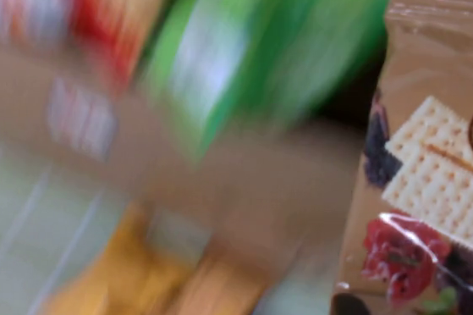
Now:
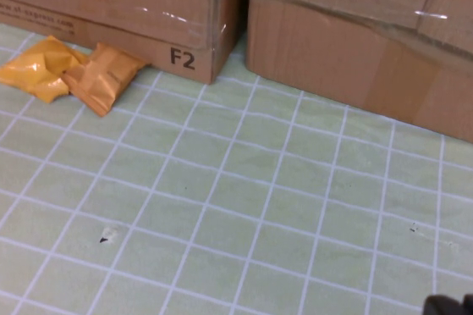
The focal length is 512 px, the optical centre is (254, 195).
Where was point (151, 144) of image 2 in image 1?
out of view
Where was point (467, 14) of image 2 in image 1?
out of view
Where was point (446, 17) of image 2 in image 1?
out of view
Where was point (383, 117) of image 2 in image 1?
out of view
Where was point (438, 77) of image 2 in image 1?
out of view
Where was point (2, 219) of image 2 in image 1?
out of view
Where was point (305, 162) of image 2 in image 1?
out of view
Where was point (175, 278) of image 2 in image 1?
out of view
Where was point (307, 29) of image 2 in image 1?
out of view
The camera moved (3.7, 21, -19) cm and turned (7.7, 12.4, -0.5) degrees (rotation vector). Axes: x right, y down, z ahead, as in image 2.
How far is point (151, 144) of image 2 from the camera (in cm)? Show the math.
Same point in image 1: out of view, so can't triangulate
Estimated depth: about 47.3 cm
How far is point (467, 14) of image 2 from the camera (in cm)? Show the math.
Same point in image 1: out of view, so can't triangulate
Estimated depth: about 40.8 cm
